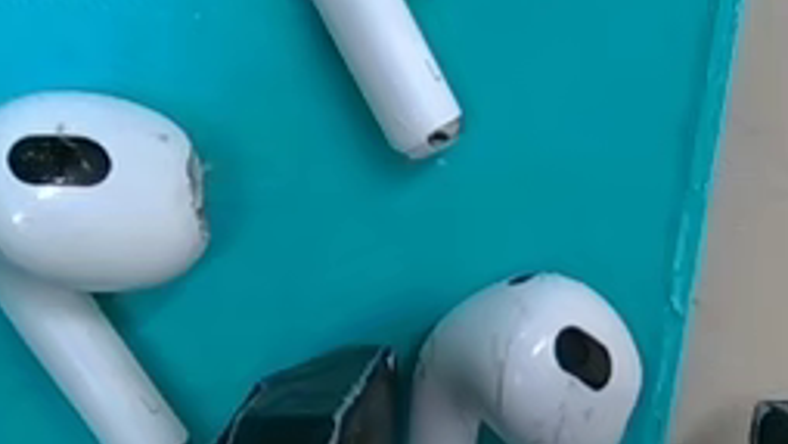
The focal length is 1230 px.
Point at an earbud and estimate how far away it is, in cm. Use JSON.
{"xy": [79, 184], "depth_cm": 8.9}
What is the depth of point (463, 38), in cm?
9.9
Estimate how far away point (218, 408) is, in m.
0.10
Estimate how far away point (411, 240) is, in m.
0.10
